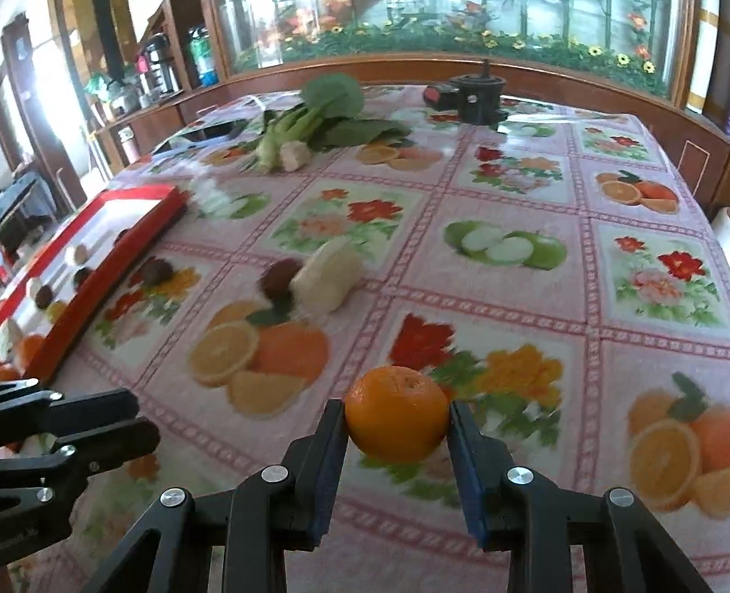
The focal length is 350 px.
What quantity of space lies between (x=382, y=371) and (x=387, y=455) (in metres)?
0.028

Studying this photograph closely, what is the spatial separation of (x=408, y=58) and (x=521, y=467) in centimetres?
123.1

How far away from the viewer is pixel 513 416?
13.8cm

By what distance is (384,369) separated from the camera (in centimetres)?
11.6

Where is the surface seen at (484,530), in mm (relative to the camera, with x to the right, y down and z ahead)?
(26, 51, 60)

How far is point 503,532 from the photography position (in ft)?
0.193

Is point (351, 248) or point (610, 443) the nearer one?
point (610, 443)

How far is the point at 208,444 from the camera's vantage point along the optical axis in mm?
150

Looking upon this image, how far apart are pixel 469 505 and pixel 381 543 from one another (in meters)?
0.062

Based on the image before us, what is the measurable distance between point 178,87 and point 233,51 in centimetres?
40.6

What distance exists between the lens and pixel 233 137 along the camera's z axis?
0.458 m

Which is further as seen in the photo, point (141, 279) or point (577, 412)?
point (141, 279)

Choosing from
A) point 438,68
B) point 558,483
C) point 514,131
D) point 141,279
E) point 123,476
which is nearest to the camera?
point 558,483

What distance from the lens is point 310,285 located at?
18.1 cm

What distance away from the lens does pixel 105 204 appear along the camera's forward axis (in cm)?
36.4

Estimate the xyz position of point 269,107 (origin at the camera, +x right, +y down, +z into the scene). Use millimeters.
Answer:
(-174, -338, 535)

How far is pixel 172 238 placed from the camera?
0.928 feet

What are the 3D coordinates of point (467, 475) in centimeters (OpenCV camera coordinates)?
(2.6, 4.6, 7.8)

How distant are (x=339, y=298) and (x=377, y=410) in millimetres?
94

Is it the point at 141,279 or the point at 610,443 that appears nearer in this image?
the point at 610,443

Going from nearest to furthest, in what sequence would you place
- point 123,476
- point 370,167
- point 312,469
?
point 312,469, point 123,476, point 370,167

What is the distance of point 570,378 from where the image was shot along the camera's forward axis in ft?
0.469

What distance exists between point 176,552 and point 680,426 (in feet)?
0.653
